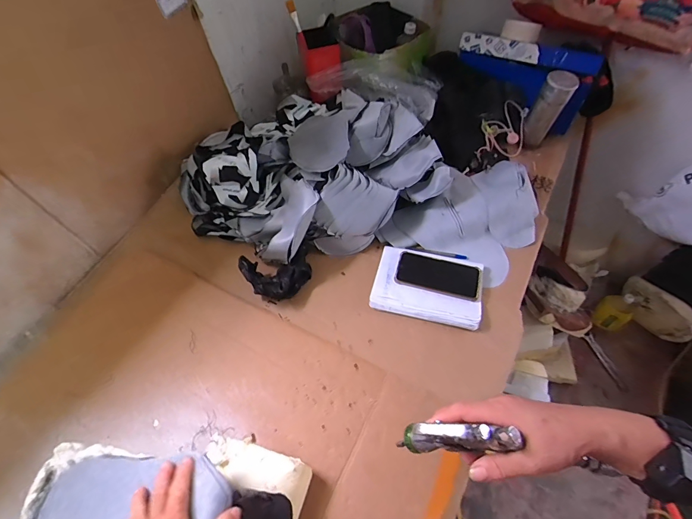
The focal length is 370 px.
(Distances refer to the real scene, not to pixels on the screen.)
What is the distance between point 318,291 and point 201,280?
9.68 inches

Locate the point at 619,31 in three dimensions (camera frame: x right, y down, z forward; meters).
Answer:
(0.674, -0.561, 0.901)

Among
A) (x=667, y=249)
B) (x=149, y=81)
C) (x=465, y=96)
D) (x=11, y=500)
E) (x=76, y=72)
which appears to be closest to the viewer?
(x=11, y=500)

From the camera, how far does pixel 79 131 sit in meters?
0.685

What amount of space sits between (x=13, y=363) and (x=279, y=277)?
1.790ft

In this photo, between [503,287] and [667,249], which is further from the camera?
[667,249]

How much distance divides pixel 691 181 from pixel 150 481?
1424 millimetres

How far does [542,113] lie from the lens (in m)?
0.944

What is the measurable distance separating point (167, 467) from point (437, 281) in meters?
0.532

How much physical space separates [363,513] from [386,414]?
0.139 meters

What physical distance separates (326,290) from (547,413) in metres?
0.482

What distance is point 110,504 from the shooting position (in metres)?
0.460

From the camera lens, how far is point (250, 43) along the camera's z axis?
3.339 ft

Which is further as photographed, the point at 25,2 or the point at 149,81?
the point at 149,81

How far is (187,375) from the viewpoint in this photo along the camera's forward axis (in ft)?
2.141

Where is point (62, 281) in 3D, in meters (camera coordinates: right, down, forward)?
(-0.590, 0.047, 0.762)

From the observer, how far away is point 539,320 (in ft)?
3.649

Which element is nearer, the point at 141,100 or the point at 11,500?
the point at 11,500

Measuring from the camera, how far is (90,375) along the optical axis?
676mm

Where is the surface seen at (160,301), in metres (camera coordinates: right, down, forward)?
(-0.378, 0.085, 0.744)

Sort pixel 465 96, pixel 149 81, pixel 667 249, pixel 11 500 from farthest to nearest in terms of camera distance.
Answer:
pixel 667 249, pixel 465 96, pixel 149 81, pixel 11 500

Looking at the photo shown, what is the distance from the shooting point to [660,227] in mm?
1112

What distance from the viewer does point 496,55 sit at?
39.24 inches
